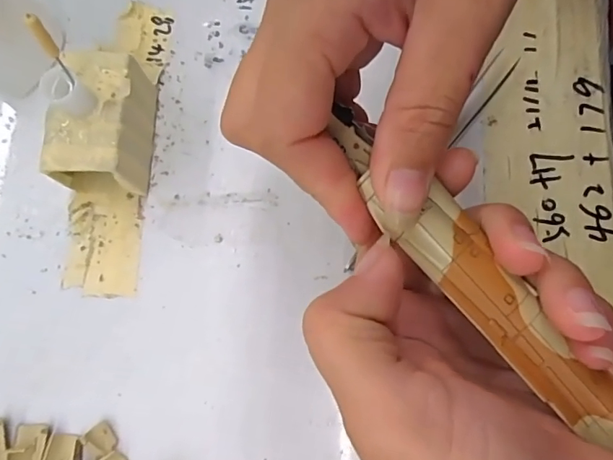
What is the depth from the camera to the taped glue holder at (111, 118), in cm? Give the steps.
Opposite edges: (125, 53), (126, 190)
Actual span parallel to the image plane ≈ 5.7 cm
Span in the image = √((126 − 125)² + (190 − 53)²) = 137 px
Focal length ≈ 480 px
Distance from the camera = focal length × actual span ÷ span in the image = 480 × 5.7 ÷ 137 = 20.0 cm
